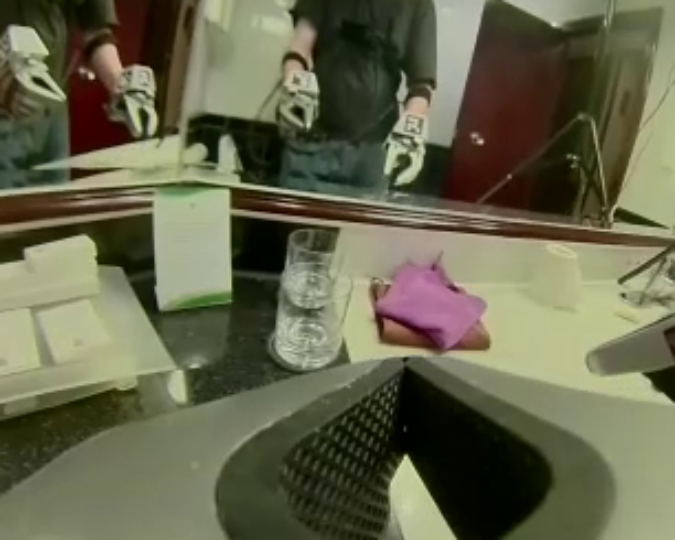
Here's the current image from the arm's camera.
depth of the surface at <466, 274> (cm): 57.9
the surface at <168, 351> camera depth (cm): 35.6
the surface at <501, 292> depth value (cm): 58.2
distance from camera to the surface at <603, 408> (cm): 6.5
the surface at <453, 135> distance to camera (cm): 179.6
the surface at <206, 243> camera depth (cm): 41.8
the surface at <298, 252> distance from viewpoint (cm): 42.6
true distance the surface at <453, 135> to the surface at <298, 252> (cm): 174.1
